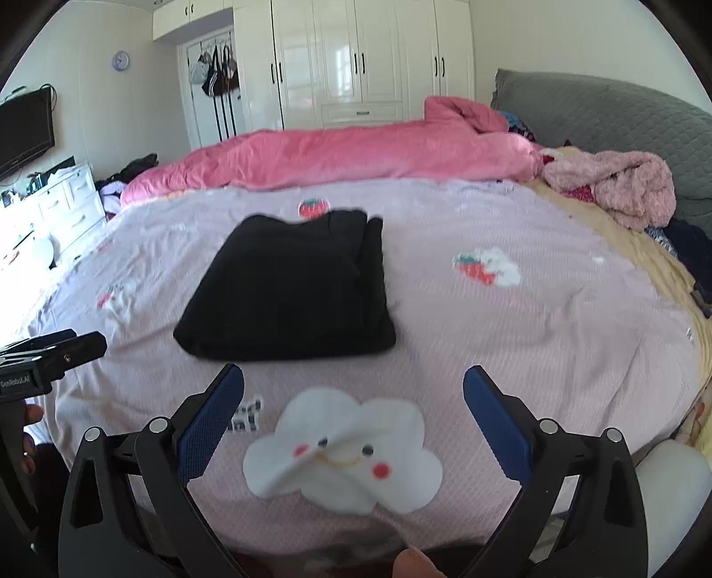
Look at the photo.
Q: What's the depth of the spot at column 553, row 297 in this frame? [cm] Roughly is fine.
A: 27 cm.
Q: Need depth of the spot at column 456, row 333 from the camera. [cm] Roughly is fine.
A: 23 cm.
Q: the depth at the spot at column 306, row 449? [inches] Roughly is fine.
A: 7 in.
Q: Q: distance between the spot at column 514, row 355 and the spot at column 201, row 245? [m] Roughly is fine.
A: 0.49 m.
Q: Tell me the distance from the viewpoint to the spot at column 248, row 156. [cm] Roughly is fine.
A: 66 cm.
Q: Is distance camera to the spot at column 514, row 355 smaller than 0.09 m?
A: Nope.
